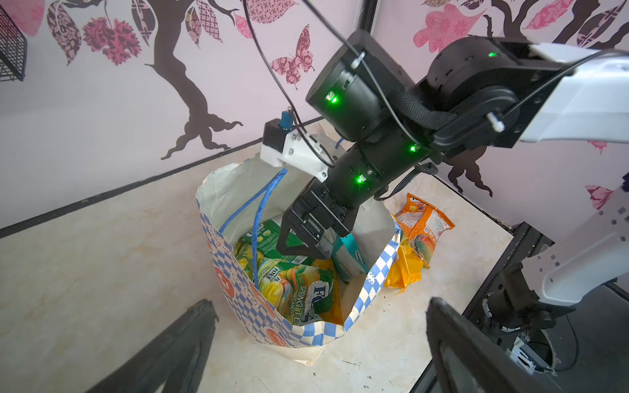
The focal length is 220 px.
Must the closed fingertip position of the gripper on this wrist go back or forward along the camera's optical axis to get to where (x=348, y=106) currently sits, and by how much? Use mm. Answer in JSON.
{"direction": "forward", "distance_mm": 89}

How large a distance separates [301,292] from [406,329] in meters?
0.24

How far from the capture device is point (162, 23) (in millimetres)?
475

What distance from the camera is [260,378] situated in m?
0.37

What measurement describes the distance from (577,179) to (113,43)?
1068mm

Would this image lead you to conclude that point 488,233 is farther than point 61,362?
Yes

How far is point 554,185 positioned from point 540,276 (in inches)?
13.92

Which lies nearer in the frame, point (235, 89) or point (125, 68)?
point (125, 68)

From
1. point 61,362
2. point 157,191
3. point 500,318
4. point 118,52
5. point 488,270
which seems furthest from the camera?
point 157,191

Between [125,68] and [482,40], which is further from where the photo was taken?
[125,68]

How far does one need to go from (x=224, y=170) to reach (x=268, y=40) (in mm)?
505

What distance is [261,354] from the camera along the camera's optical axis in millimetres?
387

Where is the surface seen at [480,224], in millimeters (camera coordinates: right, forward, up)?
(458, 619, -101)

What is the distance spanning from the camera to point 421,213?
0.56 meters

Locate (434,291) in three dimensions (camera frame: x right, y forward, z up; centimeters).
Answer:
(25.8, 48.8, -21.7)

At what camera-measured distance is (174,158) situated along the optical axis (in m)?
0.66

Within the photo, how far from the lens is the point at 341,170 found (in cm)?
23.9

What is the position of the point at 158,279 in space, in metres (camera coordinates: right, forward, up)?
(-0.325, 0.445, -0.175)

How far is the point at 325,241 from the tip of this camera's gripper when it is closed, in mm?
151

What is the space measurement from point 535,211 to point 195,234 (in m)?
0.90

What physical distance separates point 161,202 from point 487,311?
78.4cm

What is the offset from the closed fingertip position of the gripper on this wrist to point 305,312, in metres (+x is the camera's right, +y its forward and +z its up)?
(-0.018, 0.245, -0.131)

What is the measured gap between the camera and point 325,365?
386 mm

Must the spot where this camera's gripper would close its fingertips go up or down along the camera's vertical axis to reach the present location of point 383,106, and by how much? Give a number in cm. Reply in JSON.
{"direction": "up", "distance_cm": 11.4}

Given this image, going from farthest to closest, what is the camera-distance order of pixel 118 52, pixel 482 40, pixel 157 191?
1. pixel 157 191
2. pixel 118 52
3. pixel 482 40

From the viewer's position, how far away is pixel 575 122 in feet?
0.54

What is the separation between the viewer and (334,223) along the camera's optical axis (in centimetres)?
23.6
